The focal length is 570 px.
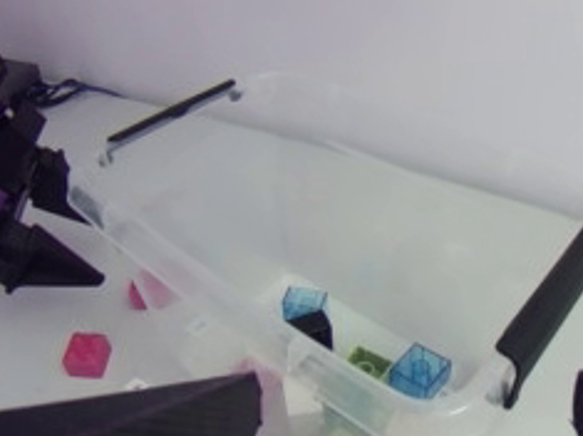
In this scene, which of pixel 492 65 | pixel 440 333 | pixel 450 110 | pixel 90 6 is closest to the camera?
pixel 440 333

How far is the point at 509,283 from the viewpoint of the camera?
1.105 feet

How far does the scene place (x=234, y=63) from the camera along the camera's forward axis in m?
0.717

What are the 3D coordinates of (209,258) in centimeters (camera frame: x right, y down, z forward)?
(-6.5, 3.1, 44.0)

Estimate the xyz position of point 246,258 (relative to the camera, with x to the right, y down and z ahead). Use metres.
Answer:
(-0.037, 0.033, 0.467)

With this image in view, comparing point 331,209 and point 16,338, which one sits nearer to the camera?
point 331,209

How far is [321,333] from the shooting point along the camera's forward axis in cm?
40.5

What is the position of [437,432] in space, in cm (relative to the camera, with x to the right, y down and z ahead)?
(4.7, 7.3, 17.6)

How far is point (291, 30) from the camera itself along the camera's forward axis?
2.095ft

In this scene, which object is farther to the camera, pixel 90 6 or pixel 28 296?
pixel 90 6

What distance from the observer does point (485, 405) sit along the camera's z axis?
18.1 centimetres

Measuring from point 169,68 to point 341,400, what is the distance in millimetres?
693

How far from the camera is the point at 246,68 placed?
0.710 metres

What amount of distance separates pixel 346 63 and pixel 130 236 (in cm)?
40.5

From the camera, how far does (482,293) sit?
1.167 feet

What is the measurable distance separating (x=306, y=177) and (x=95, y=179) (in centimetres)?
16.4

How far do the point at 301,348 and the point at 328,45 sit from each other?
0.479 m

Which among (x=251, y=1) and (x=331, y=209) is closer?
(x=331, y=209)

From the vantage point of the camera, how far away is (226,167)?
425mm

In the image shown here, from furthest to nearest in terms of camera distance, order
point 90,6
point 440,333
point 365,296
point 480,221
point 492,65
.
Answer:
point 90,6 → point 492,65 → point 365,296 → point 440,333 → point 480,221

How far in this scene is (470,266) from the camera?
35.5 cm

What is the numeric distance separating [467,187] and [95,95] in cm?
76.2

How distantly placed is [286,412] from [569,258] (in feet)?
0.583
